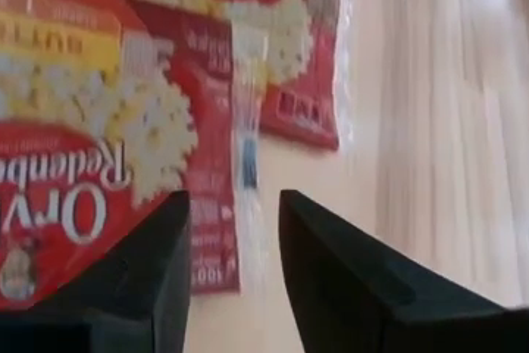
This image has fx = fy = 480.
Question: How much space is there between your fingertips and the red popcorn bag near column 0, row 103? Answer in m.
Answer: 0.076 meters

